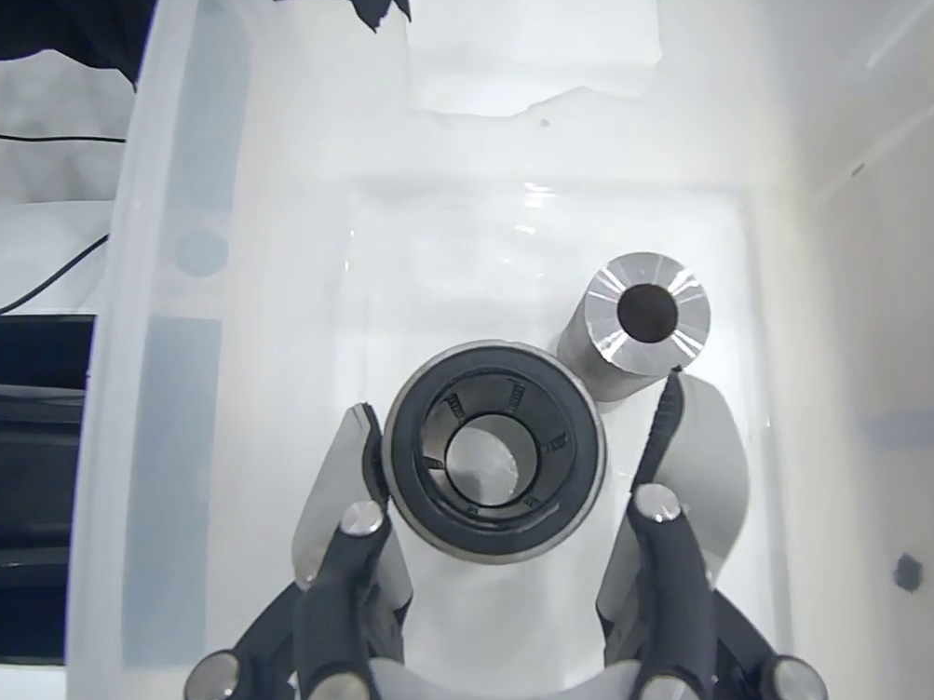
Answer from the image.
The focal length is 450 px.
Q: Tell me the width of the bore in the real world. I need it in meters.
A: 0.018
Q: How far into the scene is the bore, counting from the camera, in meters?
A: 0.131
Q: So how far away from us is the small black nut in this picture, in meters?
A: 0.117
